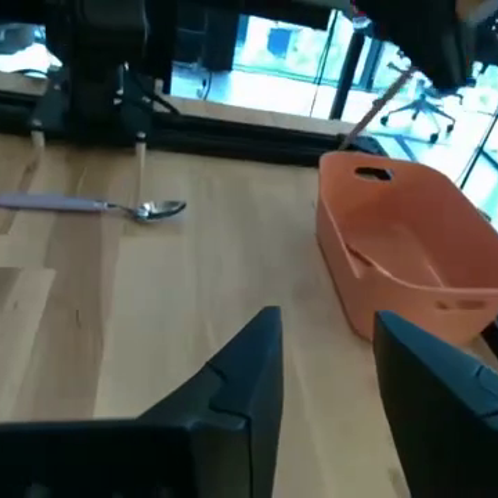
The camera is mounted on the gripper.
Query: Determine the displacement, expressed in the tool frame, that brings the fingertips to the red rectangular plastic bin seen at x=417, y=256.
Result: Right 4.6 inches, down 4.7 inches, forward 13.8 inches
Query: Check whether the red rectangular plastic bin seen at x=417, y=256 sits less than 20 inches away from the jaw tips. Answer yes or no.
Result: Yes
